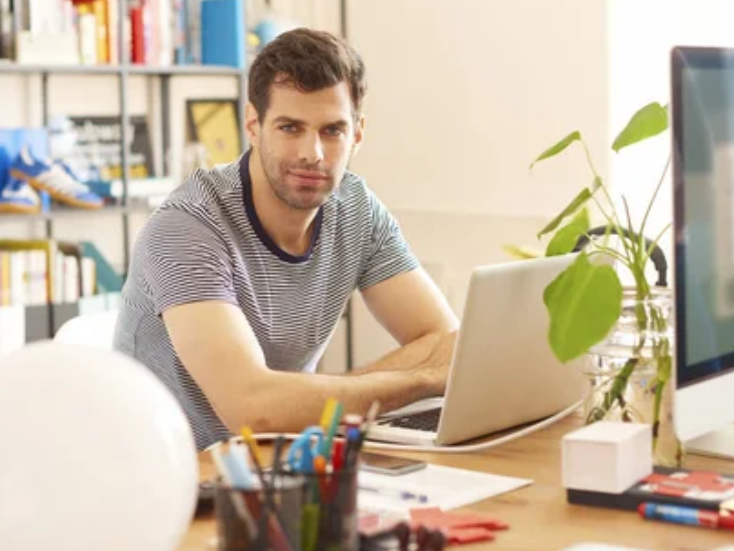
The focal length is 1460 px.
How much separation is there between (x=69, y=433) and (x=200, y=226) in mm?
1287

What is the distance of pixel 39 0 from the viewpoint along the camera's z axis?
4141mm

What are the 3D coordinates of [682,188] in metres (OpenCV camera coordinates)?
(0.33, -0.09, 1.56)

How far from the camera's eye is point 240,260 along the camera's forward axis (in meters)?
2.47

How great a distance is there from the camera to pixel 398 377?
2.24 m

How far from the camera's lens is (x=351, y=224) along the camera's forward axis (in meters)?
2.69

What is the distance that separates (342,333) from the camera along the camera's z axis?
16.7 ft

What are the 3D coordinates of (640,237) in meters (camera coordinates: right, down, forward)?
(0.35, -0.05, 1.87)

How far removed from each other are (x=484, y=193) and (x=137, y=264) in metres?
2.38

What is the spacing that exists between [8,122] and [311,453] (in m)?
3.21

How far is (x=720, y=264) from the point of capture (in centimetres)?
164

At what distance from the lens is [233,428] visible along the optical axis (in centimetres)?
217

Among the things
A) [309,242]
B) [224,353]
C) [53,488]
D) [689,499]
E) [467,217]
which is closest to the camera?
[53,488]

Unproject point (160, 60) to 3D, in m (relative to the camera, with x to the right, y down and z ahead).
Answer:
(-0.64, -0.67, 4.53)

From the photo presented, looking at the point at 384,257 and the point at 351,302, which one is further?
the point at 351,302

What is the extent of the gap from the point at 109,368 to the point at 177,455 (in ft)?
0.30

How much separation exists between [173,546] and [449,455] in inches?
27.2

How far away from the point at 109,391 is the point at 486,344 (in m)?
0.81

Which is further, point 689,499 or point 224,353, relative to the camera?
point 224,353

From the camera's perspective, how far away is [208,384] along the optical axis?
2.19 m

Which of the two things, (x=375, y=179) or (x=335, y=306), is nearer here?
(x=335, y=306)

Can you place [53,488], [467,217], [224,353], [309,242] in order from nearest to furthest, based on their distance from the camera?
1. [53,488]
2. [224,353]
3. [309,242]
4. [467,217]

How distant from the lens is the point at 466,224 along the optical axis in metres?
4.72
